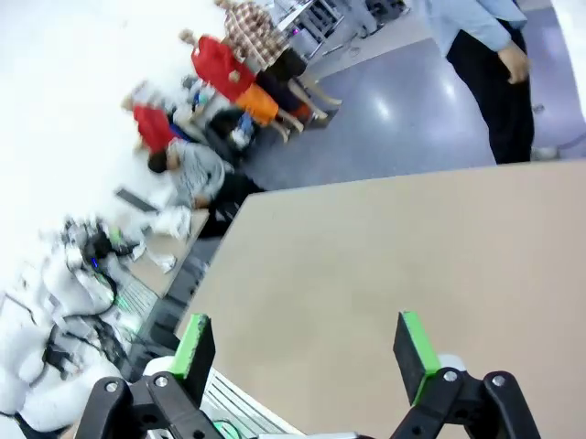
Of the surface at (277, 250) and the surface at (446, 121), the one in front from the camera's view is the surface at (277, 250).
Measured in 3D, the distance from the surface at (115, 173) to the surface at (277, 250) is 4.3 metres.
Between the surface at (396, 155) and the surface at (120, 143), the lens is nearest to the surface at (396, 155).
